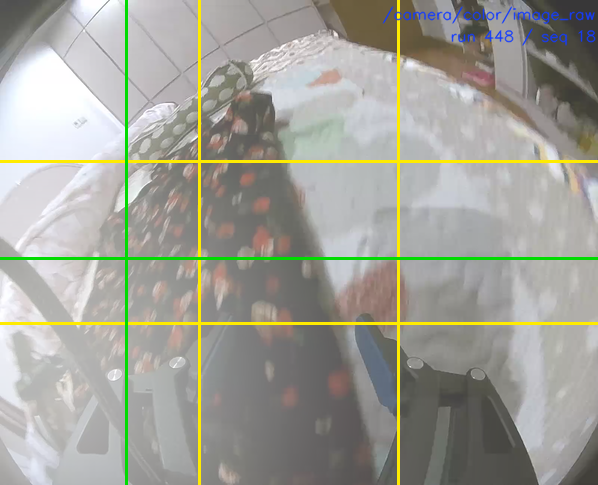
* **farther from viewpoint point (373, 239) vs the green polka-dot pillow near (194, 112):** the green polka-dot pillow near (194, 112)
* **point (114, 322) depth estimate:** 22.9 centimeters
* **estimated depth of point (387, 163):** 15.6 centimeters
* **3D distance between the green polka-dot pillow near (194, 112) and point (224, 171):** 44.6 centimeters
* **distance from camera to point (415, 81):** 19.8 centimeters
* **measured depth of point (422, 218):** 12.4 centimeters
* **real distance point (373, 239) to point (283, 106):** 28.9 centimeters
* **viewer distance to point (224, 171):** 19.1 centimeters
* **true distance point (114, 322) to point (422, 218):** 35.7 centimeters
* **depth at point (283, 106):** 30.3 centimeters
